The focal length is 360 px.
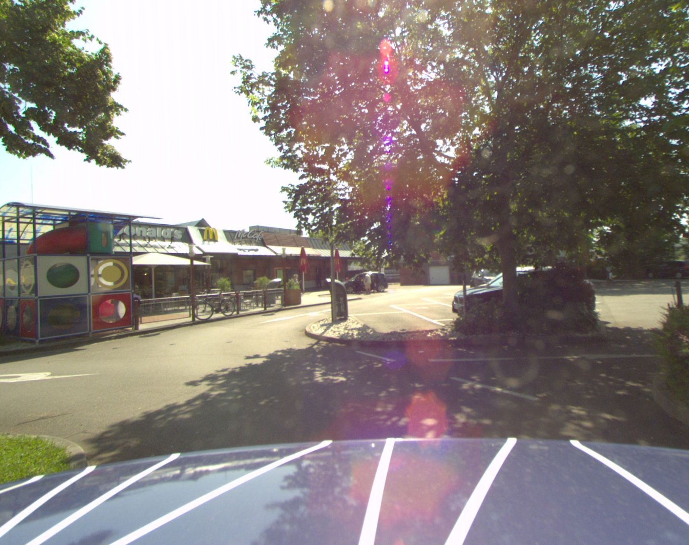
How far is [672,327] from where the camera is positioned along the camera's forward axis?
3.64 m

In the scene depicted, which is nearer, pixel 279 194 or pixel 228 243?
pixel 279 194

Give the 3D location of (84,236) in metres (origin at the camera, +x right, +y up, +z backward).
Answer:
(-7.85, 1.14, -12.25)

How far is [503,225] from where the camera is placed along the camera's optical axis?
7.88 meters

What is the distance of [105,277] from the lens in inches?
500

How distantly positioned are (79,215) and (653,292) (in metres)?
28.2

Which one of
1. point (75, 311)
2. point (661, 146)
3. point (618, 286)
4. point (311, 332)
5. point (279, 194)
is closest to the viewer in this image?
point (661, 146)

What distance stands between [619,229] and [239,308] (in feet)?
52.1

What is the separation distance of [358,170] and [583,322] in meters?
6.70

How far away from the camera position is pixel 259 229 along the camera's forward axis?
34.6 m

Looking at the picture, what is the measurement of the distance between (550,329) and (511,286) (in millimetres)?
1435

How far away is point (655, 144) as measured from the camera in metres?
4.68

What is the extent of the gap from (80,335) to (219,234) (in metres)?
16.8

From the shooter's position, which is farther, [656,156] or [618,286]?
[618,286]

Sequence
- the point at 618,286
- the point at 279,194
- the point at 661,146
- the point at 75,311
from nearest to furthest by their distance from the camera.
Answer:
the point at 661,146, the point at 279,194, the point at 75,311, the point at 618,286

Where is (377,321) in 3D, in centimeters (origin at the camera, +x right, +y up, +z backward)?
(132, -181, -1335)

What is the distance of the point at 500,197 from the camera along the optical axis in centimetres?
840

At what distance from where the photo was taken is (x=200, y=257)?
25.1 m

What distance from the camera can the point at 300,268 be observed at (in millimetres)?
30122

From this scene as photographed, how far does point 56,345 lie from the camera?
1201 centimetres

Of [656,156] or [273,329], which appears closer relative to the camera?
[656,156]

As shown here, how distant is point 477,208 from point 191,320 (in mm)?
11277

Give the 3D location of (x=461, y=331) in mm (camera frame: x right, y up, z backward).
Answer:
(3093, -1520, -9040)
